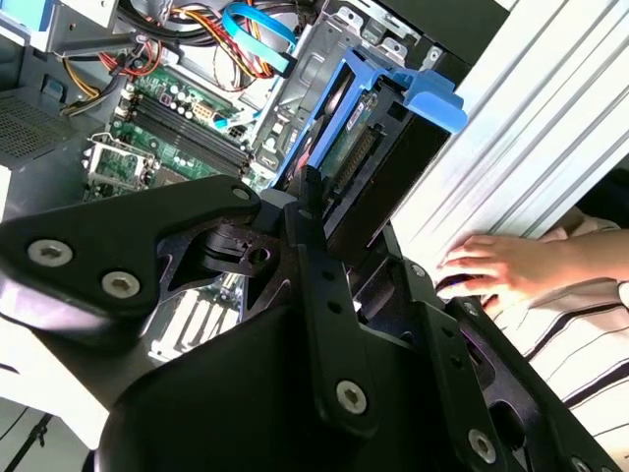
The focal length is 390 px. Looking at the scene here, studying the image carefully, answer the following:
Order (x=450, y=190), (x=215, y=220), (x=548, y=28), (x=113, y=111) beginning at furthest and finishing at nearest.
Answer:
(x=450, y=190) > (x=113, y=111) > (x=548, y=28) > (x=215, y=220)

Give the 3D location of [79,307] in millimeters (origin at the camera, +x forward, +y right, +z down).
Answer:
(62, -38, 12)

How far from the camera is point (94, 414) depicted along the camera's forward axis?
0.204 ft

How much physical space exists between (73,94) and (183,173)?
14.2cm

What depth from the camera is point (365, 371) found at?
0.073m

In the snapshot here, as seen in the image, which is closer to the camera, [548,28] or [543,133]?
[548,28]

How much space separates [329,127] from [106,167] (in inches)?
15.23

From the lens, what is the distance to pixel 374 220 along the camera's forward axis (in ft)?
0.403

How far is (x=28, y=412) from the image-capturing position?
1.259m

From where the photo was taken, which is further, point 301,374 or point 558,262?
point 558,262

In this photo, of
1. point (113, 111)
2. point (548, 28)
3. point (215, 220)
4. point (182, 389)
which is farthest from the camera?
point (113, 111)

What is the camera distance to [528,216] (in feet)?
1.571

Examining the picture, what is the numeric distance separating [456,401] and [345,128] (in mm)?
103

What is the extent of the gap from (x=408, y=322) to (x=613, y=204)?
0.743 m

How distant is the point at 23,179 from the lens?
0.332 metres

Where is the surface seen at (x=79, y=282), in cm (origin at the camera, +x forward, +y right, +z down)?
(6.4, -3.9, 0.8)

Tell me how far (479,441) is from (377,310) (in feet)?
0.191

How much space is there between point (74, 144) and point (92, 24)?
137 mm

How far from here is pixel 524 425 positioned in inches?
3.65

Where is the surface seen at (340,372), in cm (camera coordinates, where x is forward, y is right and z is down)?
(6.9, 0.5, 2.5)

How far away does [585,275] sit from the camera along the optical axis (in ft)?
1.605

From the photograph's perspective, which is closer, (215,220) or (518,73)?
(215,220)

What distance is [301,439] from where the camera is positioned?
63 mm
